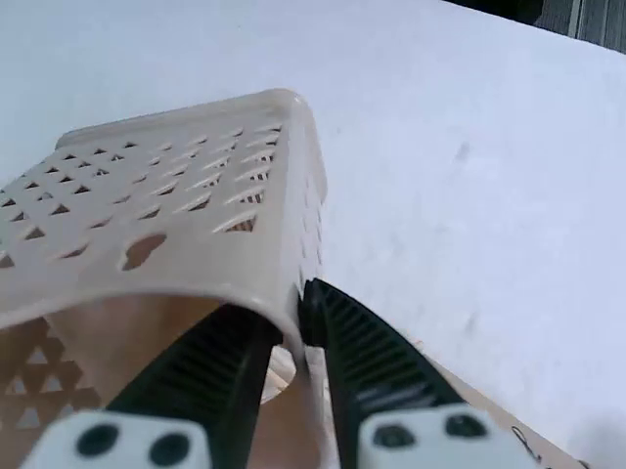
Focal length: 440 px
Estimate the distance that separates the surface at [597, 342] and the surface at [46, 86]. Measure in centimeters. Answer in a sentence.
The straight-line distance between the surface at [597, 342] and the surface at [46, 86] is 41.4 cm.

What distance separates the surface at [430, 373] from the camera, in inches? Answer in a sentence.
Measured from the camera, the surface at [430, 373] is 3.7 in away.

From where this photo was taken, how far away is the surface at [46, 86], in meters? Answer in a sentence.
The surface at [46, 86] has a depth from the camera of 0.323 m.

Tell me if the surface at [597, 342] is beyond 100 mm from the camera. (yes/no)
yes

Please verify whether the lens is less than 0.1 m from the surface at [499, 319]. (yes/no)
no

